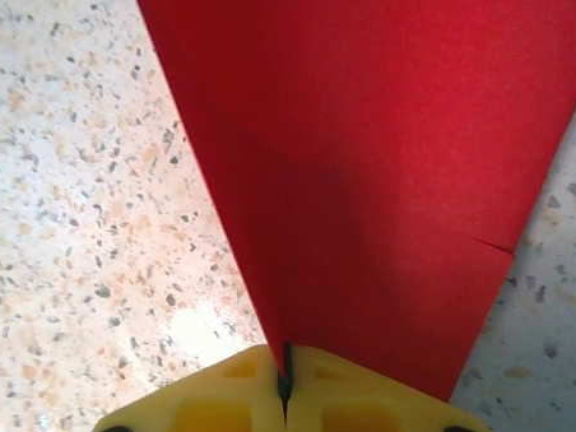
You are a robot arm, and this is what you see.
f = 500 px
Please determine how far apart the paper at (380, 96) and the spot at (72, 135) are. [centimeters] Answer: 8.6 centimetres
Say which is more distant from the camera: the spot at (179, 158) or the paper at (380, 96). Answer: the spot at (179, 158)
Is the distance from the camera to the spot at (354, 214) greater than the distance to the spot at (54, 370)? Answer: no
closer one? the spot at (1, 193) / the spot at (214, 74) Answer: the spot at (214, 74)
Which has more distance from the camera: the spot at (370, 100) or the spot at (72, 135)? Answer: the spot at (72, 135)
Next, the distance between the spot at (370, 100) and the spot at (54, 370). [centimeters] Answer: 10.4 centimetres
